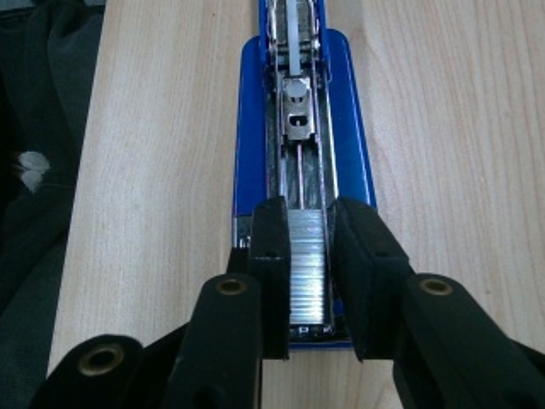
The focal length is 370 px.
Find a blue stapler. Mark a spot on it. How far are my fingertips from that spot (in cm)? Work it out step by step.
Where the fingertips would meet: pixel (307, 225), depth ≈ 11.2 cm
Blue stapler: pixel (302, 162), depth ≈ 13.1 cm
Ahead = object depth − fingertip depth = 13.1 − 11.2 = 1.9 cm
Right of the fingertips ≈ 0.0 cm
Down from the fingertips ≈ -2.1 cm
Straight-line distance = √(ahead² + right² + down²) = √(1.9² + 0.0² + (-2.1)²) = 2.8 cm
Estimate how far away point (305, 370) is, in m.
0.139
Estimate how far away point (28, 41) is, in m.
0.281
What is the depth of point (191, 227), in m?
0.158
